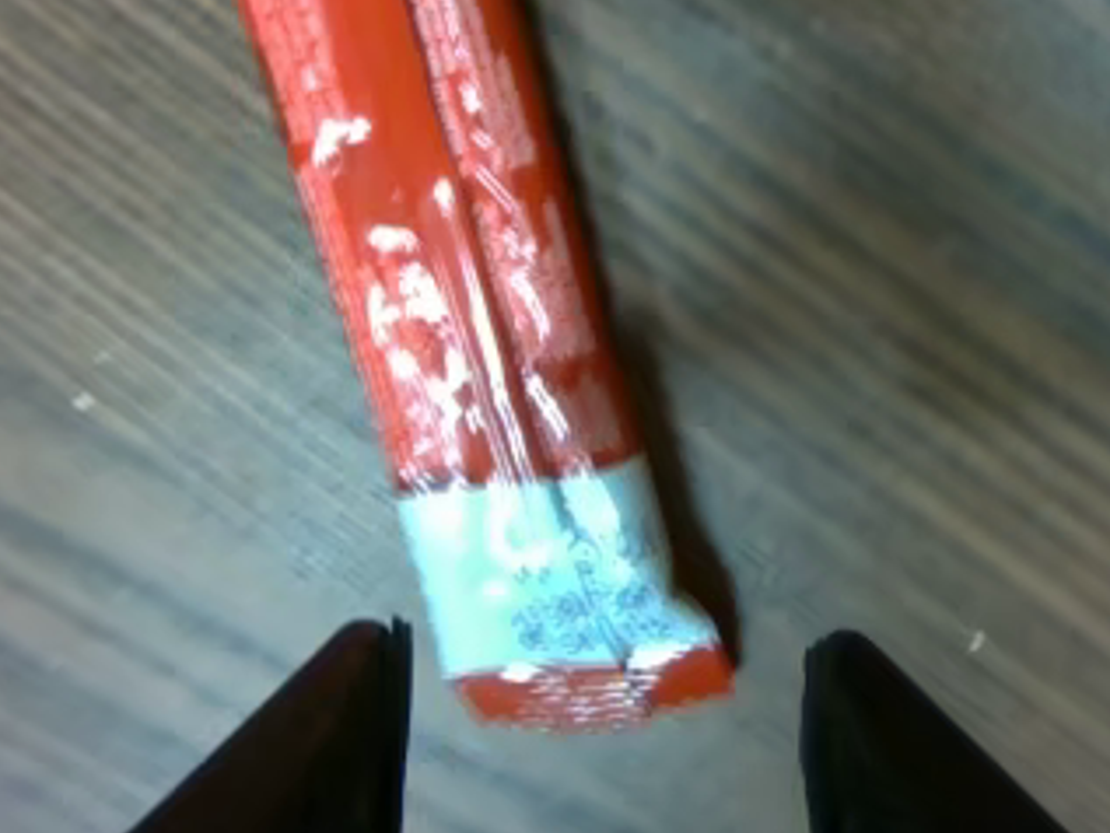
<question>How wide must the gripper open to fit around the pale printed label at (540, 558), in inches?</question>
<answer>1.1 in.</answer>
